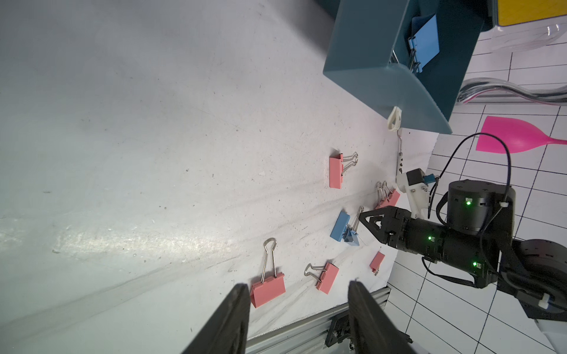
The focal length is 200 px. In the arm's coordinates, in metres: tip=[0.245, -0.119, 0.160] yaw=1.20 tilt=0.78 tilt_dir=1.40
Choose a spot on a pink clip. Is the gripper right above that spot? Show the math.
Pink clip: pixel (267, 289)
Spot straight below the gripper: (190, 196)
Gap right in the image ≈ 0.073 m
Gap up in the image ≈ -0.151 m
Image right, in the arm's axes = (cos(yaw), sin(yaw)) = (cos(1.20), sin(1.20)) = (0.362, 0.932)
Image up, in the arm's axes = (-sin(yaw), cos(yaw)) = (-0.932, 0.362)
Move = gap right · image right + gap up · image up = 0.073 · (0.362, 0.932) + (-0.151) · (-0.932, 0.362) = (0.167, 0.013) m
Goal = tip + move = (0.245, -0.119) + (0.167, 0.013) = (0.412, -0.106) m
Length of the move = √(0.167² + 0.013²) = 0.168 m
Lined up (within 0.02 m)? 0.168 ≥ 0.02, so no
